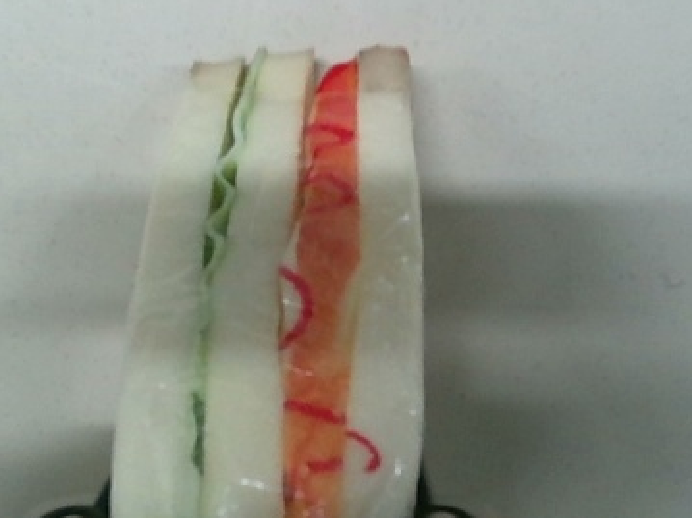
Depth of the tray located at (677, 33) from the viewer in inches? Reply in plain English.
The tray located at (677, 33) sits about 7.0 inches away.

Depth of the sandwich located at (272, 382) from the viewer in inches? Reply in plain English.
The sandwich located at (272, 382) sits about 4.6 inches away.

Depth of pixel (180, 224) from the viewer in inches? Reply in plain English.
Pixel (180, 224) sits about 5.3 inches away.

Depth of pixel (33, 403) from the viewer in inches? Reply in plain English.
Pixel (33, 403) sits about 7.1 inches away.

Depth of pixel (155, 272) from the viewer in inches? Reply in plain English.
Pixel (155, 272) sits about 5.0 inches away.

